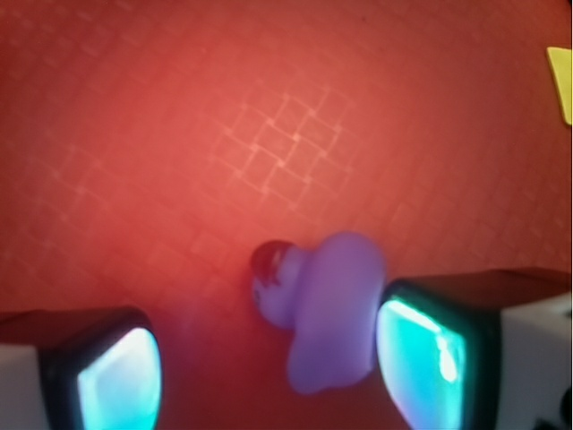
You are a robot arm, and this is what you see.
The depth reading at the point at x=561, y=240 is 3.6 inches.
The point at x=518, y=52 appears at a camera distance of 3.7 inches.
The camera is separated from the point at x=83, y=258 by 3.1 inches.
